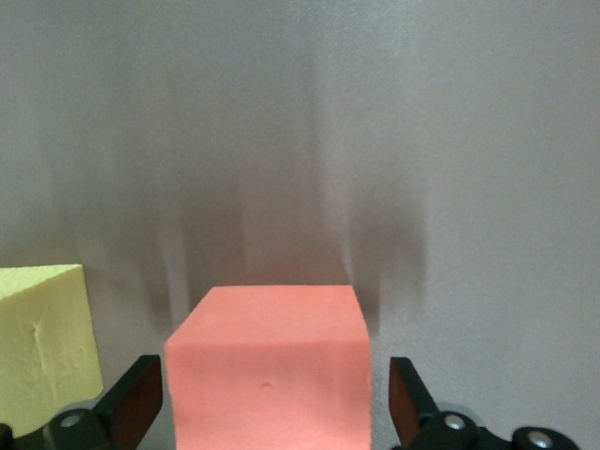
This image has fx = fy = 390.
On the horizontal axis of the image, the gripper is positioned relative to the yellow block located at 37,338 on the right.
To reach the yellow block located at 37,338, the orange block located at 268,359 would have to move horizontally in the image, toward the left.
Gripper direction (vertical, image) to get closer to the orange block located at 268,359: up.
